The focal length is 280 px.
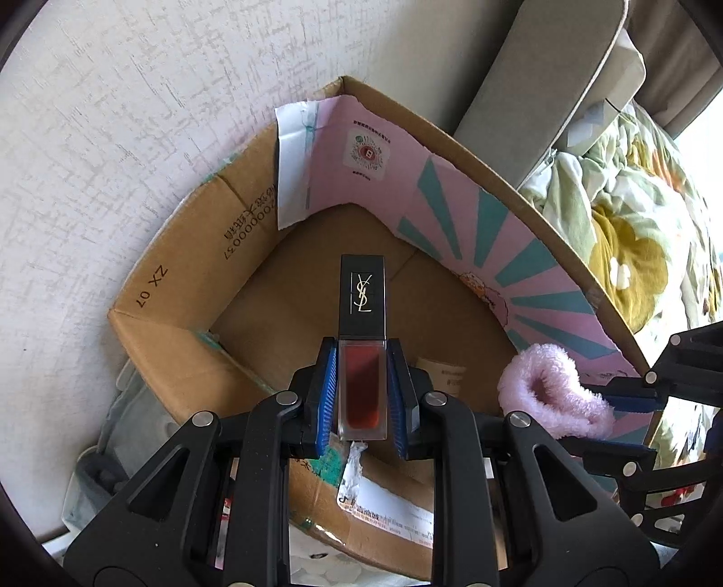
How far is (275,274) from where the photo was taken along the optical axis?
0.652ft

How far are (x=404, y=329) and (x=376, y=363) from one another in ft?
0.287

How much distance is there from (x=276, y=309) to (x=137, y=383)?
15.1 centimetres

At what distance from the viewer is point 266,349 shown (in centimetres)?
18.7

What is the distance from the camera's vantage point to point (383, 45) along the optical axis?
14.6cm

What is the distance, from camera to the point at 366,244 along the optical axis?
0.206 metres

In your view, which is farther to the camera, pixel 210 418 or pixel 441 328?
pixel 441 328

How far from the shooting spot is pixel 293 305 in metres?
0.194

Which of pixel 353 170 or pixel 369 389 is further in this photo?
pixel 353 170

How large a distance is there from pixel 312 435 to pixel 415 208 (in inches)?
5.64

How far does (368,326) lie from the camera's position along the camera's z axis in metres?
0.115

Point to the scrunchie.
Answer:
(551, 392)

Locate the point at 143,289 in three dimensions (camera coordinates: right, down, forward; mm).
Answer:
(-115, 3, 114)

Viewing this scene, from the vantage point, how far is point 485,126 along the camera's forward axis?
27.7 cm

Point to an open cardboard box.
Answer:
[189,290]

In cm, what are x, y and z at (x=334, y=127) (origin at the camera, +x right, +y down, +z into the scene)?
(-1.6, -9.6, 15.0)

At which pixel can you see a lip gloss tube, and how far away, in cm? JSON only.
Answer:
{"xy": [361, 383], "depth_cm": 10.8}

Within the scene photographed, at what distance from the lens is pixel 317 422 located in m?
0.075

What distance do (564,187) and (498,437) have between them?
0.455 metres

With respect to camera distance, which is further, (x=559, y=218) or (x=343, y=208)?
(x=559, y=218)
